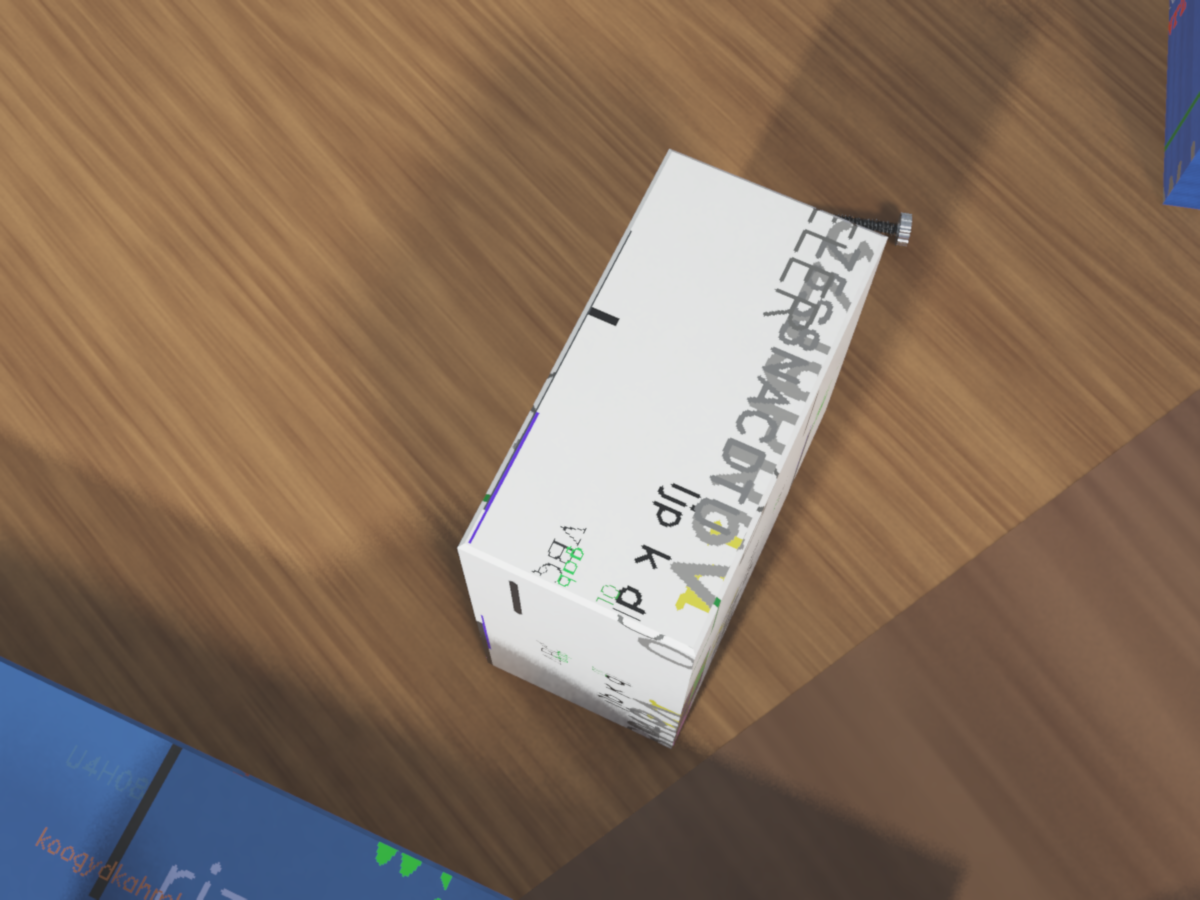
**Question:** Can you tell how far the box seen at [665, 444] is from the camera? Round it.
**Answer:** Somewhere near 0.23 m.

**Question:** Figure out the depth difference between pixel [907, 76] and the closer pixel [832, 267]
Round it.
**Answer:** Depth difference is 0.10 m.

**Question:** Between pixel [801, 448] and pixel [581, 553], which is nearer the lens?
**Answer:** Pixel [581, 553] is closest.

